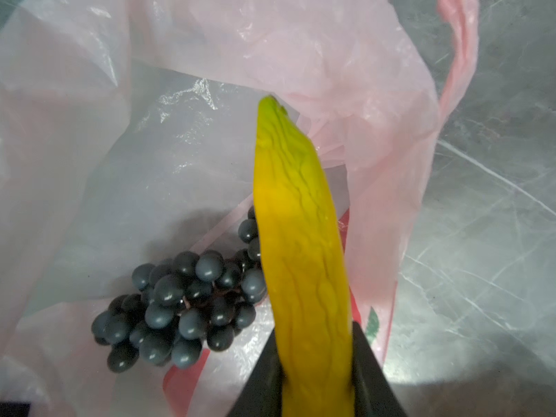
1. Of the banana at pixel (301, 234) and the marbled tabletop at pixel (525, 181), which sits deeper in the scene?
the marbled tabletop
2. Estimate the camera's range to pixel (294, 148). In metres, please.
0.075 m
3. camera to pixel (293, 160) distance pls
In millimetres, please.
74 mm
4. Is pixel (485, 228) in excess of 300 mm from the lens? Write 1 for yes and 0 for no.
0
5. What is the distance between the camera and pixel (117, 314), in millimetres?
201 mm
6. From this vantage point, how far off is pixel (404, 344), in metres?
0.179 m
